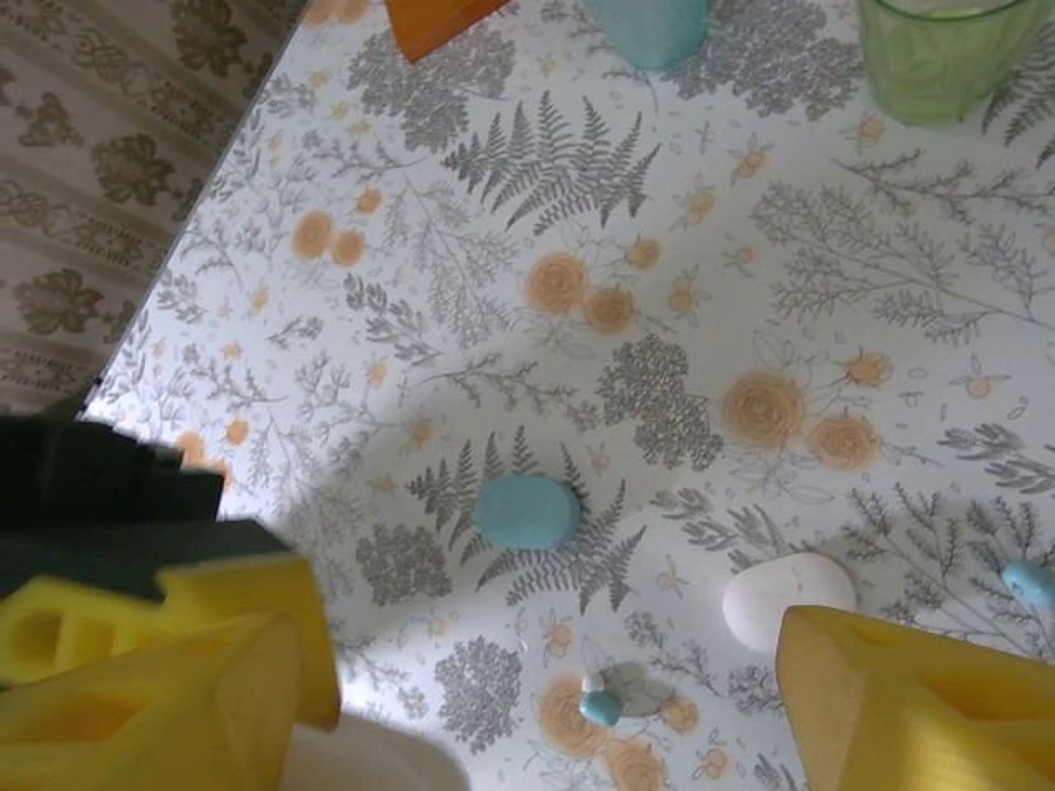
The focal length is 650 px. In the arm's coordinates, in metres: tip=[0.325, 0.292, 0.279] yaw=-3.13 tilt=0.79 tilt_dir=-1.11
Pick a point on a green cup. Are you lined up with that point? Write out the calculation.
Green cup: at (948, 50)
Spot straight below the gripper: (738, 583)
Gap right in the image: about 0.114 m
Gap up in the image: about 0.218 m
Image right, in the arm's axes = (cos(yaw), sin(yaw)) = (cos(-3.13), sin(-3.13)) = (-1.000, -0.012)
Image up, in the arm's axes = (-sin(yaw), cos(yaw)) = (0.012, -1.000)
Move = gap right * image right + gap up * image up = 0.114 * (-1.000, -0.012) + 0.218 * (0.012, -1.000) = (-0.111, -0.219) m
New position = tip + move = (0.325, 0.292) + (-0.111, -0.219) = (0.214, 0.073) m
Distance to move = sqrt((-0.111)^2 + (-0.219)^2) = 0.246 m
Lined up (within 0.02 m)? 0.246 >= 0.02, so no
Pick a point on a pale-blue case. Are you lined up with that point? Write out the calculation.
Pale-blue case: at (528, 513)
Spot straight below the gripper: (738, 583)
Gap right in the image: about -0.110 m
Gap up in the image: about 0.038 m
Image right, in the arm's axes = (cos(yaw), sin(yaw)) = (cos(-3.13), sin(-3.13)) = (-1.000, -0.012)
Image up, in the arm's axes = (-sin(yaw), cos(yaw)) = (0.012, -1.000)
Move = gap right * image right + gap up * image up = -0.110 * (-1.000, -0.012) + 0.038 * (0.012, -1.000) = (0.110, -0.037) m
New position = tip + move = (0.325, 0.292) + (0.110, -0.037) = (0.435, 0.255) m
Distance to move = sqrt(0.110^2 + (-0.037)^2) = 0.116 m
Lined up (within 0.02 m)? 0.116 >= 0.02, so no
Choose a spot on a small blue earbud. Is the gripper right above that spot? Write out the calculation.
Small blue earbud: at (602, 711)
Spot straight below the gripper: (738, 583)
Gap right in the image: about -0.076 m
Gap up in the image: about -0.063 m
Image right, in the arm's axes = (cos(yaw), sin(yaw)) = (cos(-3.13), sin(-3.13)) = (-1.000, -0.012)
Image up, in the arm's axes = (-sin(yaw), cos(yaw)) = (0.012, -1.000)
Move = gap right * image right + gap up * image up = -0.076 * (-1.000, -0.012) + (-0.063) * (0.012, -1.000) = (0.075, 0.064) m
New position = tip + move = (0.325, 0.292) + (0.075, 0.064) = (0.400, 0.356) m
Distance to move = sqrt(0.075^2 + 0.064^2) = 0.099 m
Lined up (within 0.02 m)? 0.099 >= 0.02, so no
